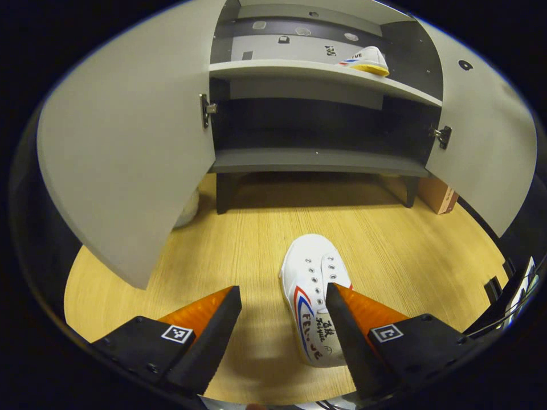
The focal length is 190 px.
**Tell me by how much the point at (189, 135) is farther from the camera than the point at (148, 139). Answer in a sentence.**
The point at (189, 135) is 3.1 in farther back.

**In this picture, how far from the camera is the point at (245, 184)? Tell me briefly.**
About 18.7 in from the camera.

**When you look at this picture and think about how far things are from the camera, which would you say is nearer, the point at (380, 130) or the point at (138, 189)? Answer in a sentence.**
The closer one is the point at (138, 189).

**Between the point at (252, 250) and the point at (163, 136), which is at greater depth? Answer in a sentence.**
The point at (252, 250) is deeper.

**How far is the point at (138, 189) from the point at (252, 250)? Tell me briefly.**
Roughly 8.7 in in a straight line.

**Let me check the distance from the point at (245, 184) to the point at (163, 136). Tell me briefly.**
13.3 in or so.

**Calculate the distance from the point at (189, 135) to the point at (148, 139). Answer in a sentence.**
My estimate is 3.4 in.

